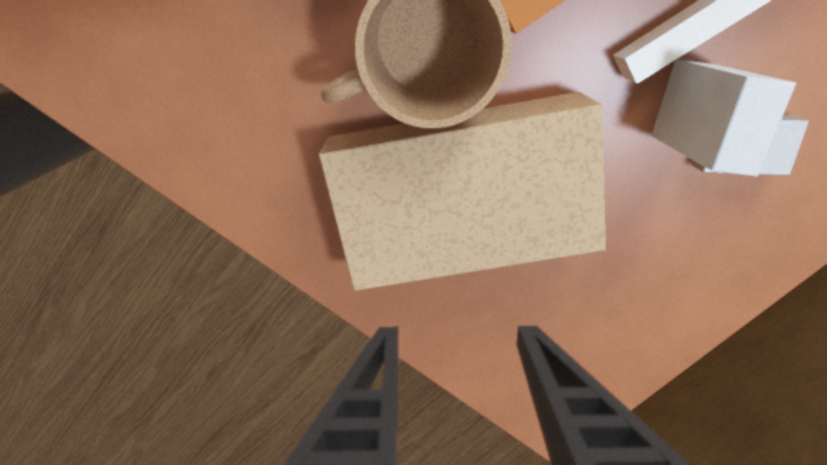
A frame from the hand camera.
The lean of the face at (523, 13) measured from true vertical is 90 deg.
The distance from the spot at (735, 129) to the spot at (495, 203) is 145 mm.
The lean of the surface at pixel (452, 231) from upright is 90 deg.
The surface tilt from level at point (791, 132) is 0 deg.
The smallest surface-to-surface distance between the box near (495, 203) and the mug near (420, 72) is 10 mm.
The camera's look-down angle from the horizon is 65 deg.
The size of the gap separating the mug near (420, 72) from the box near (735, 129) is 129 mm.
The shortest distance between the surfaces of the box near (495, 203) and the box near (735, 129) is 51 mm.
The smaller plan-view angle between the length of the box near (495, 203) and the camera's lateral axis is 10 deg.
